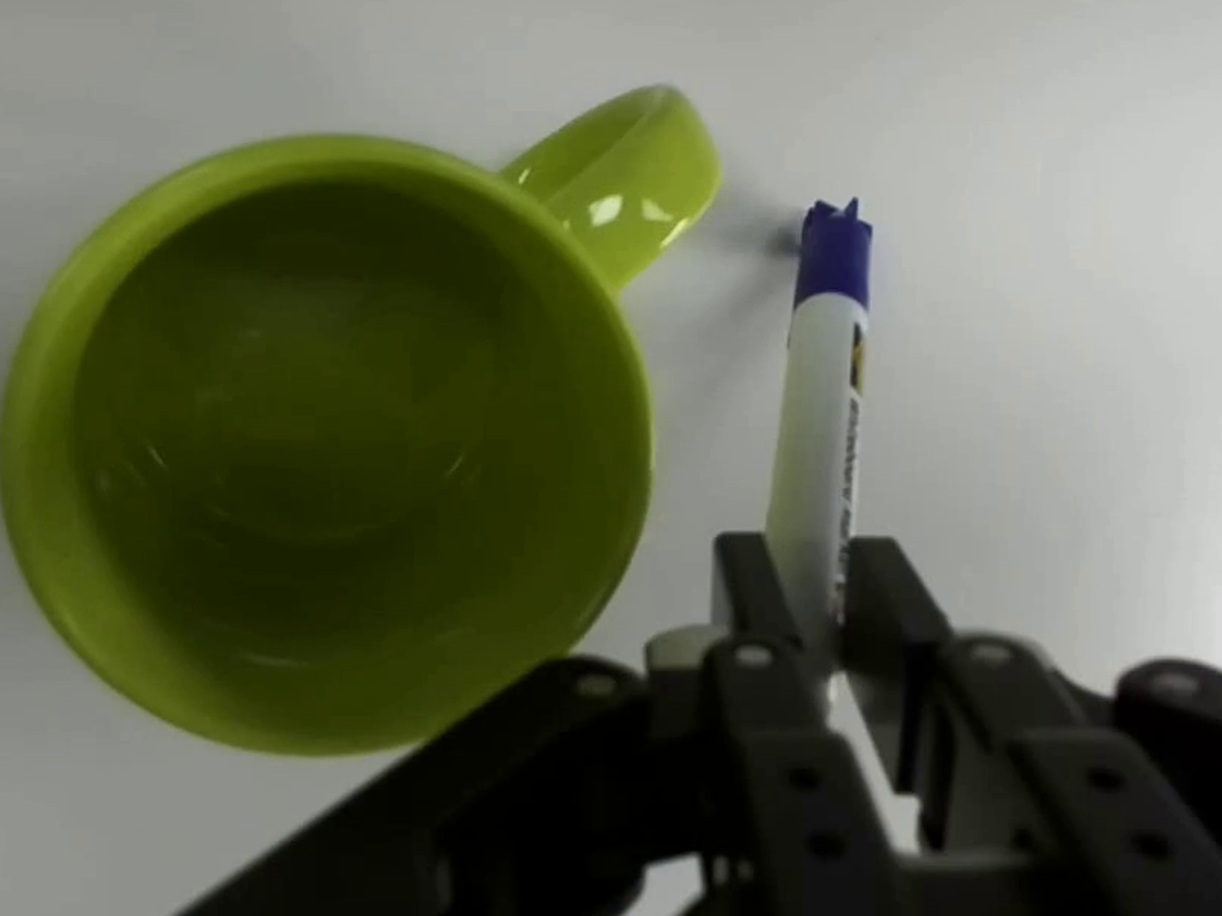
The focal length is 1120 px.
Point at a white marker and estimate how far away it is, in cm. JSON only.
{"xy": [819, 416], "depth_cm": 18.4}
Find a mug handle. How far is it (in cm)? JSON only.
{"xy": [630, 180], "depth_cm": 16.2}
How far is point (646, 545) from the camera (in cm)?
26.2
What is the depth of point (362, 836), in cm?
9.7
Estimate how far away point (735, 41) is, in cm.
24.0
